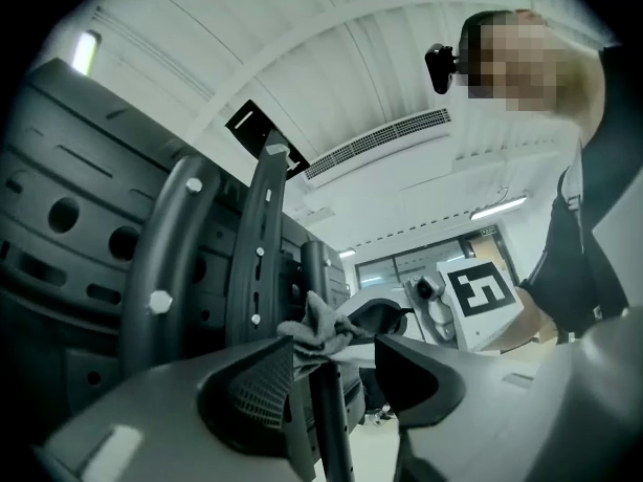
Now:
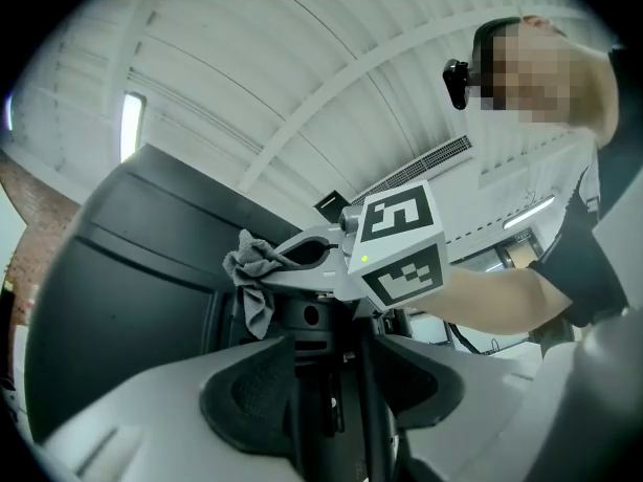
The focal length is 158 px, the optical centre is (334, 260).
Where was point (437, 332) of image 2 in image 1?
hidden
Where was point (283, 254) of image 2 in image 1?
moved
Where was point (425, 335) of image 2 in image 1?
hidden
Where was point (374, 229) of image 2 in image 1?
moved
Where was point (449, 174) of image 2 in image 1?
[422, 147]
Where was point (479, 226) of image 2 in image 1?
[445, 216]
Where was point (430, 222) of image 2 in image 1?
moved
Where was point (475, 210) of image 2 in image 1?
[444, 197]
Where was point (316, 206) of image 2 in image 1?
[227, 125]
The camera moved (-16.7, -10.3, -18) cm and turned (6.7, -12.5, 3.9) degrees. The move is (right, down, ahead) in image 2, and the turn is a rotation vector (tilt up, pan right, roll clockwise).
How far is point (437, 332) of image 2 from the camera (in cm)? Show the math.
In image 1: hidden, so can't triangulate
Depth by eye ≈ 304.0 cm
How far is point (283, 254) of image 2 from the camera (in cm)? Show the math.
In image 1: it moved, so can't triangulate
Depth by eye ≈ 18.7 cm
